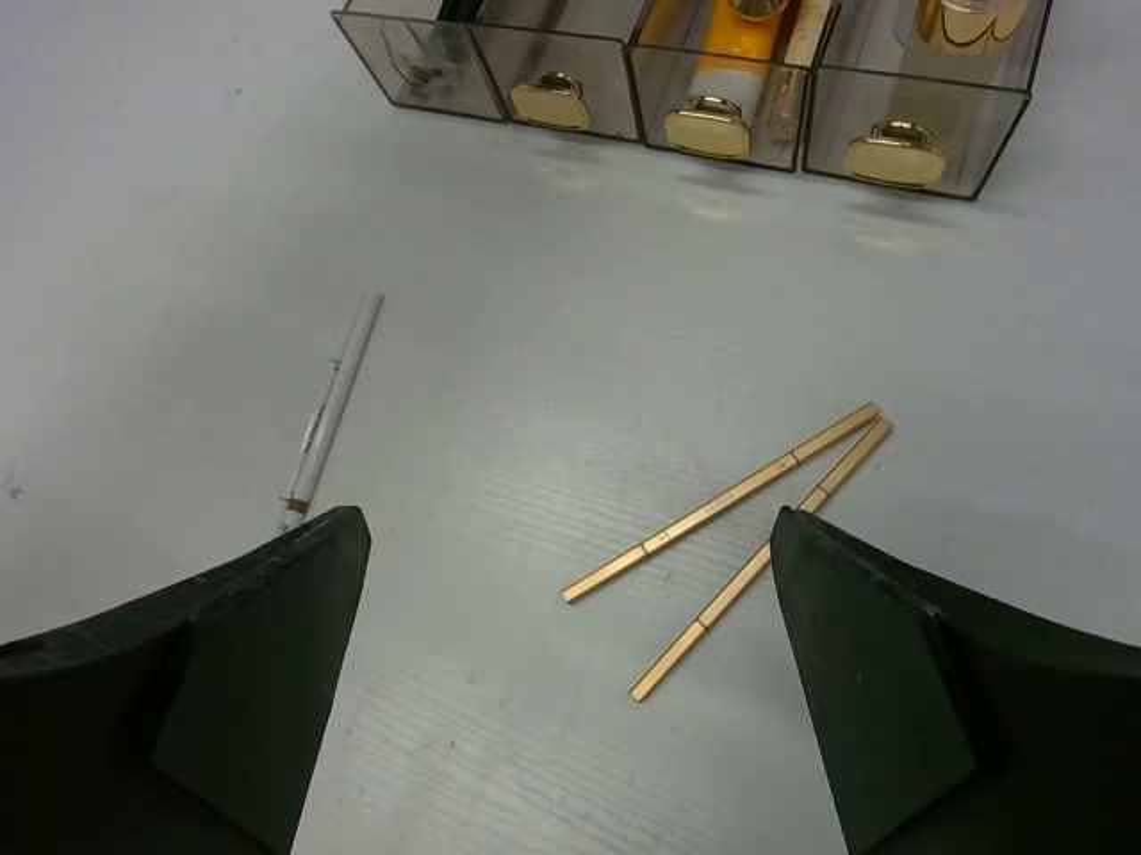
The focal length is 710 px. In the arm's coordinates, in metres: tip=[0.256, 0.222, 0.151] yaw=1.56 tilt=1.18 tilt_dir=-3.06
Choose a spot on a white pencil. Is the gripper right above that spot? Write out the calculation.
White pencil: pixel (336, 396)
Where the gripper would land: (652, 588)
Offset right in the picture: about -0.154 m
Offset up in the picture: about 0.097 m
Picture right, in the arm's axes = (cos(yaw), sin(yaw)) = (cos(1.56), sin(1.56)) = (0.011, 1.000)
Picture up, in the arm's axes = (-sin(yaw), cos(yaw)) = (-1.000, 0.011)
Move = offset right * picture right + offset up * picture up = -0.154 * (0.011, 1.000) + 0.097 * (-1.000, 0.011) = (-0.099, -0.153) m
Target = tip + move = (0.256, 0.222) + (-0.099, -0.153) = (0.157, 0.069) m
Length of the move = sqrt((-0.099)^2 + (-0.153)^2) = 0.182 m
Lined up (within 0.02 m)? 0.182 >= 0.02, so no
